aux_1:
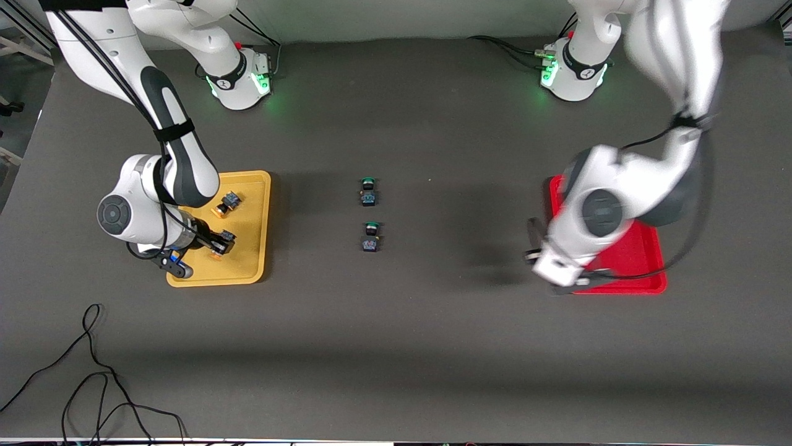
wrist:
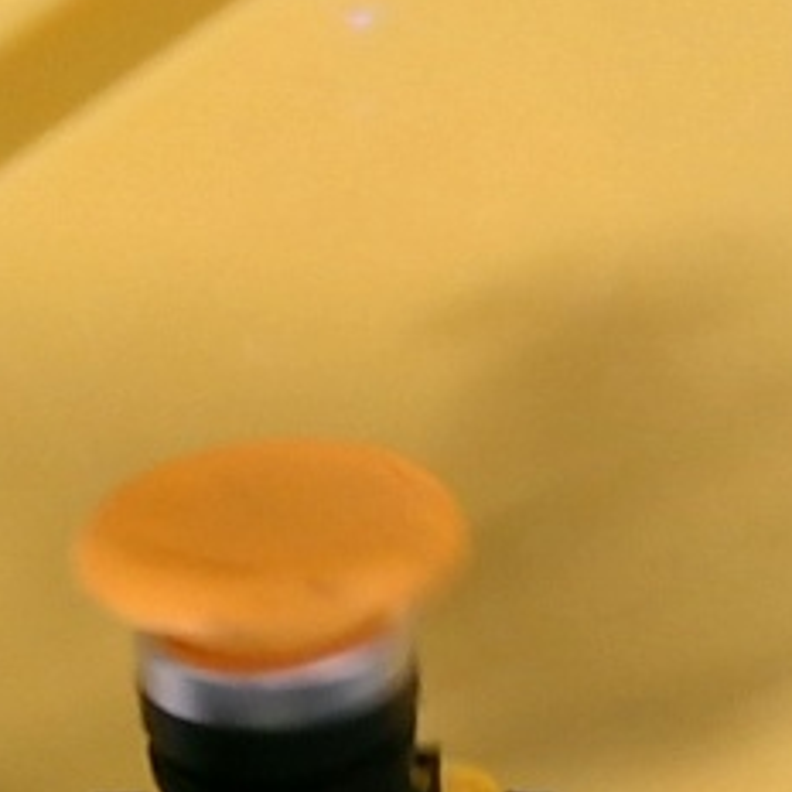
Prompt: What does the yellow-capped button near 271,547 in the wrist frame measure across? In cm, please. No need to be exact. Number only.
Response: 4

